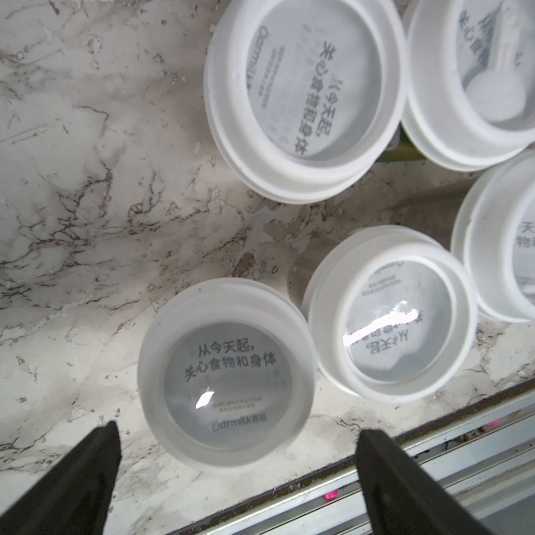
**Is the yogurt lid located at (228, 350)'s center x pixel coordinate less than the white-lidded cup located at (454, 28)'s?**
yes

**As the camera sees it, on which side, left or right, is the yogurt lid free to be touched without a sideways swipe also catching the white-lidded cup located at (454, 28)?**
left

